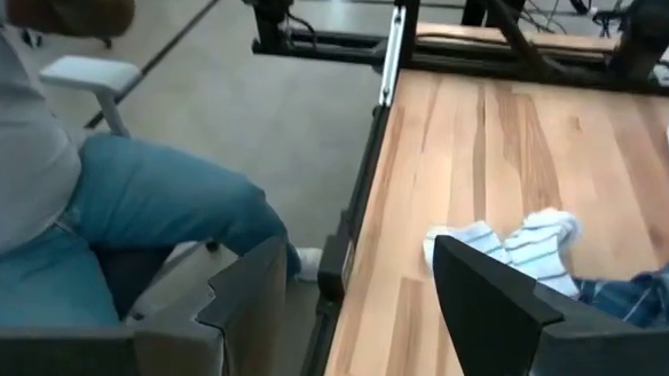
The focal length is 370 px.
> Report fingertip-to-plaid garment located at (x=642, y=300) range. (Unit: inches) Just the number.
12.9
